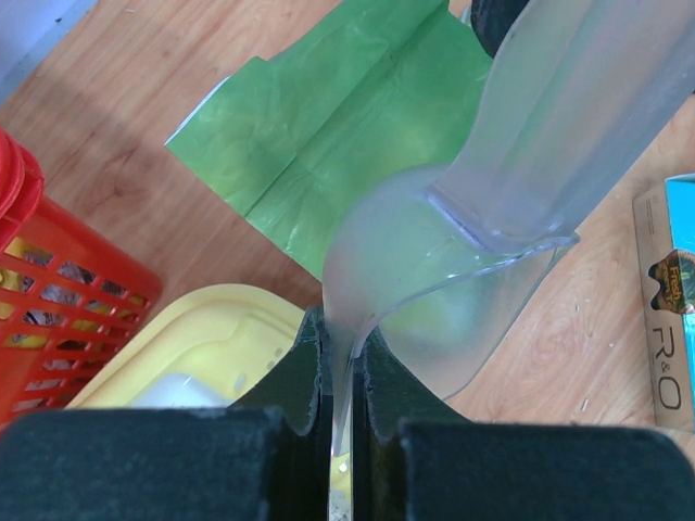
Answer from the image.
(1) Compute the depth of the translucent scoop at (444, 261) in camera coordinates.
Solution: 0.096 m.
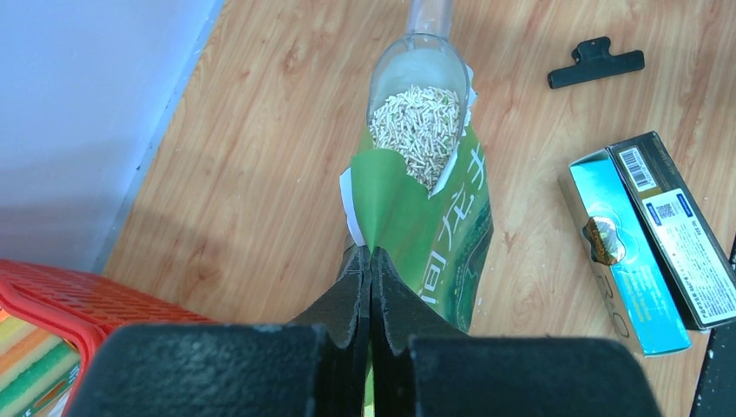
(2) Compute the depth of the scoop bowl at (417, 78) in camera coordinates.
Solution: 0.211 m.
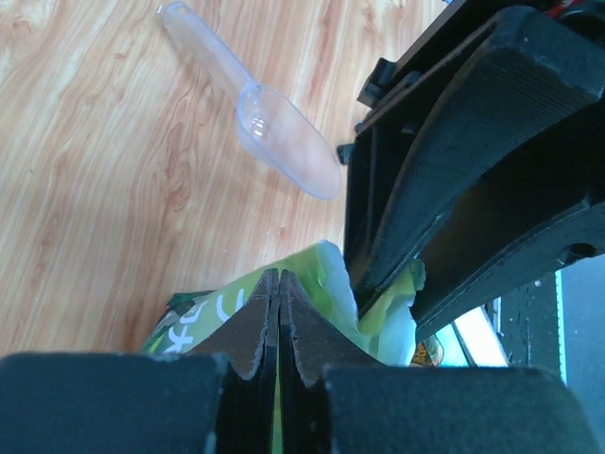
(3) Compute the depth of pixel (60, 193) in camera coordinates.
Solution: 0.303 m.
